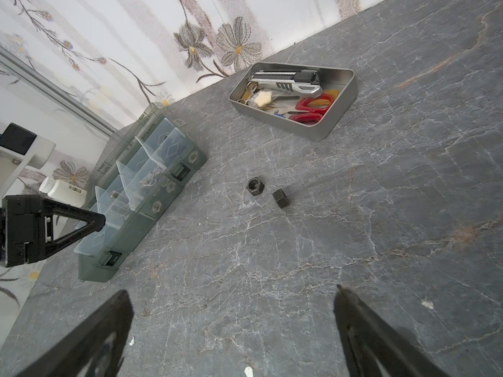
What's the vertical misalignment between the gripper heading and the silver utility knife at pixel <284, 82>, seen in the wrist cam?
6.7 cm up.

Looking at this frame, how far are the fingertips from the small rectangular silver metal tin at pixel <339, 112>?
Around 25.5 cm.

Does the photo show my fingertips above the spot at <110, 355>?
Yes.

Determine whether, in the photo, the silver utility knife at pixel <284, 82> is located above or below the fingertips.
Above.

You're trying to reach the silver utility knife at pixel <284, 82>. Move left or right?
Right.

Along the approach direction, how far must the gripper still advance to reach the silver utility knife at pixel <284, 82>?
Around 30.2 cm.

